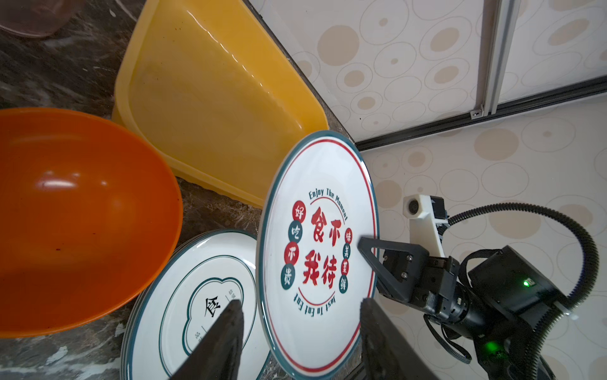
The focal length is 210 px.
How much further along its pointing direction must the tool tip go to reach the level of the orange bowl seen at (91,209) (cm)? 7.8 centimeters
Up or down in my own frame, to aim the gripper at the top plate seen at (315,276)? Down
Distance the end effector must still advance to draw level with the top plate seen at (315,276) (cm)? 7.7 centimeters
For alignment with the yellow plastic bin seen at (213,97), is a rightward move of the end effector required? No
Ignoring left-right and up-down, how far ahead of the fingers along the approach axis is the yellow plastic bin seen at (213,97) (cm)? 27.8 centimeters
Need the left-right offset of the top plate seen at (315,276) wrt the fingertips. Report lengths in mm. Right: 15 millimeters
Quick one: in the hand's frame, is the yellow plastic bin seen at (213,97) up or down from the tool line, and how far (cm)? Up: 6.2 centimeters
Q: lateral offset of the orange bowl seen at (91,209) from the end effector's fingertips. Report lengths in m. Left: 0.156 meters
